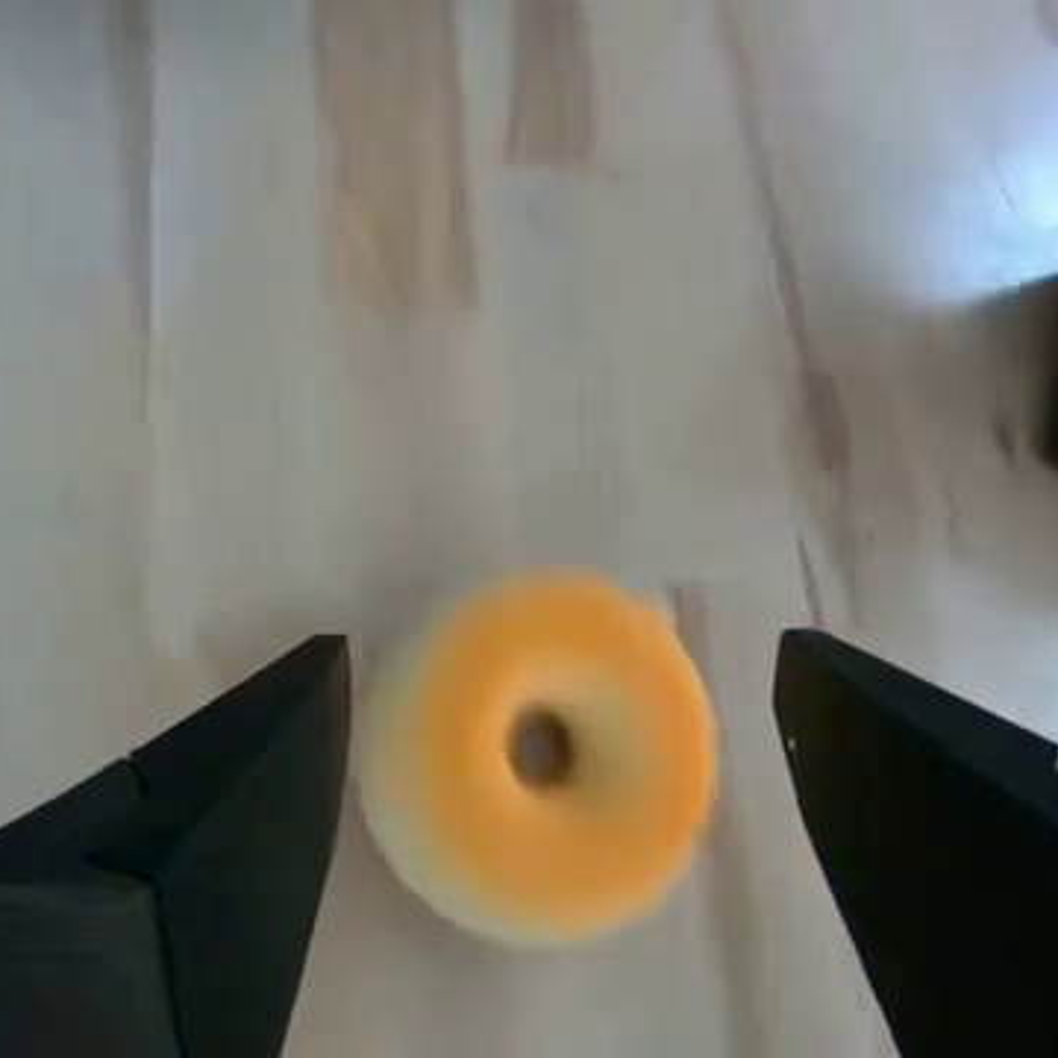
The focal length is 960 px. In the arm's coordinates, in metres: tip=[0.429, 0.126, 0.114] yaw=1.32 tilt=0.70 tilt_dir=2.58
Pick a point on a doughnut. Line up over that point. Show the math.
Doughnut: at (548, 747)
Going straight down, the gripper lands at: (434, 750)
Offset right in the picture ~ 0.029 m
Offset up in the picture ~ 0.002 m
Picture right, in the arm's axes = (cos(yaw), sin(yaw)) = (cos(1.32), sin(1.32)) = (0.248, 0.969)
Picture up, in the arm's axes = (-sin(yaw), cos(yaw)) = (-0.969, 0.248)
Move = offset right * picture right + offset up * picture up = 0.029 * (0.248, 0.969) + 0.002 * (-0.969, 0.248) = (0.005, 0.029) m
New position = tip + move = (0.429, 0.126) + (0.005, 0.029) = (0.434, 0.155) m
Length of the move = sqrt(0.005**2 + 0.029**2) = 0.029 m
Lined up already (within 0.02 m)? 0.029 >= 0.02, so no
